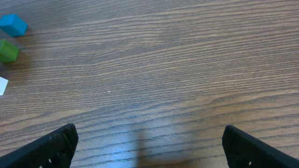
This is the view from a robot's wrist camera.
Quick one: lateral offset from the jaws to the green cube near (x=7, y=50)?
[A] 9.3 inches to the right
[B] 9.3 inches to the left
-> [B]
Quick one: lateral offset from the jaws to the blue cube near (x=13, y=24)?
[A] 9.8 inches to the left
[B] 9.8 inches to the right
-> [A]
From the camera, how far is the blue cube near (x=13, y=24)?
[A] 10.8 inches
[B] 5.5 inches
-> [A]
